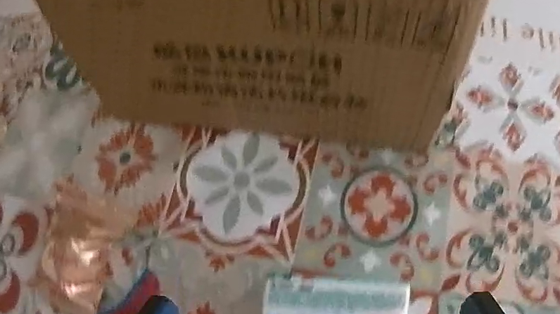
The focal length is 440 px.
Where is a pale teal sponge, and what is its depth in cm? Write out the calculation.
Location: (336, 304)
Edges: (262, 301), (409, 311)
Span in the image = √((409 − 262)² + (311 − 301)²) = 147 px
Actual span ≈ 7.2 cm
Distance from the camera = focal length × actual span / span in the image = 440 × 7.2 / 147 = 21.6 cm
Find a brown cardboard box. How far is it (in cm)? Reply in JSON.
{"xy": [269, 37], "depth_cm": 20.1}
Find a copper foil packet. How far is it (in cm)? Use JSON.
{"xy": [79, 255], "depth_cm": 24.1}
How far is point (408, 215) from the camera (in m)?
0.277
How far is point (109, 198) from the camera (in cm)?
28.8
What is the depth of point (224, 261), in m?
0.269
